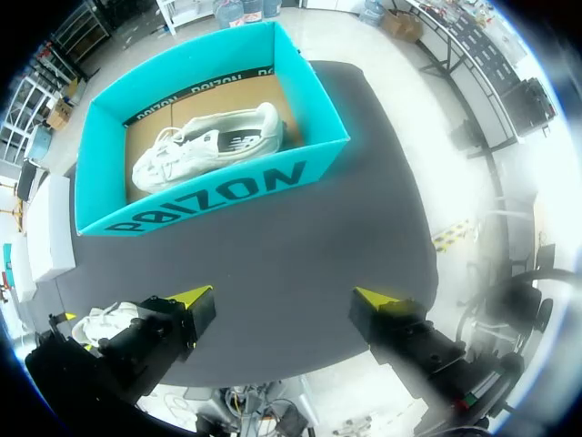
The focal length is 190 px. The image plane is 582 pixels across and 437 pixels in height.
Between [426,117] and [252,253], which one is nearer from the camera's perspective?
[252,253]

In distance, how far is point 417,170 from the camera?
3.879 ft

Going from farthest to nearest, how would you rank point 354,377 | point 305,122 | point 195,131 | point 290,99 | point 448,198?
point 448,198 → point 354,377 → point 290,99 → point 305,122 → point 195,131

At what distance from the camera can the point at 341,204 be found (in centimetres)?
33.8

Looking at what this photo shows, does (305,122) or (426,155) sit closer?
(305,122)

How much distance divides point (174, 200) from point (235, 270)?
0.17 metres

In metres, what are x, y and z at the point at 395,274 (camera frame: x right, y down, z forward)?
(0.224, 0.112, 0.334)

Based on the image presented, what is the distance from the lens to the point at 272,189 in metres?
0.31

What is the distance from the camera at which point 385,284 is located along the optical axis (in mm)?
332

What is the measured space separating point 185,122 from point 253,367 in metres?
0.53

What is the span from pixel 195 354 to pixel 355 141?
0.56m

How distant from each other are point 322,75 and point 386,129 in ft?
0.66

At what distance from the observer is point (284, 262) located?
327mm

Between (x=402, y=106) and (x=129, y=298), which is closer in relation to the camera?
(x=129, y=298)

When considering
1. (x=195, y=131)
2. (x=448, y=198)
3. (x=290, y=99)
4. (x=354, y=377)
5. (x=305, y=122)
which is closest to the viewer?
(x=195, y=131)

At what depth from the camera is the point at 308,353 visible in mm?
315

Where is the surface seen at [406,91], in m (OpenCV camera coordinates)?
(1.142, -1.209, 1.243)

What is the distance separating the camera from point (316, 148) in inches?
7.32

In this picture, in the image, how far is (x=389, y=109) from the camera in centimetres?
121.2

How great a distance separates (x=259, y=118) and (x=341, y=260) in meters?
0.27

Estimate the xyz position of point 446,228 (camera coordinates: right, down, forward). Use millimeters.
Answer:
(1354, 79, 1185)

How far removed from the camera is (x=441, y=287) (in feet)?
3.69

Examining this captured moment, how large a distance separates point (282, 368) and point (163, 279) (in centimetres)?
30.1
